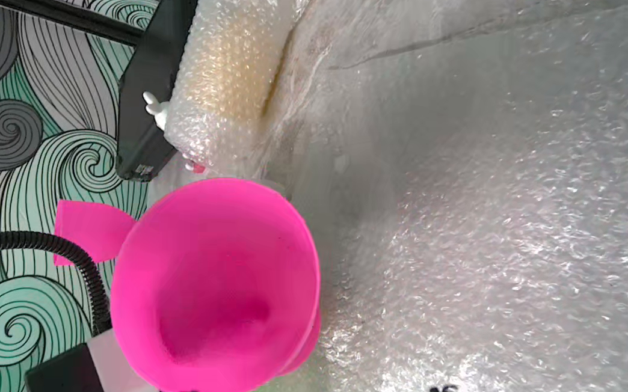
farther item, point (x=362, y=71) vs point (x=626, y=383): point (x=362, y=71)
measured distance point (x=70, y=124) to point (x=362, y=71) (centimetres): 65.9
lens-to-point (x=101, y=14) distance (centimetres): 76.5
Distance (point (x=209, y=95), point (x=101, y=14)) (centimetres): 51.5
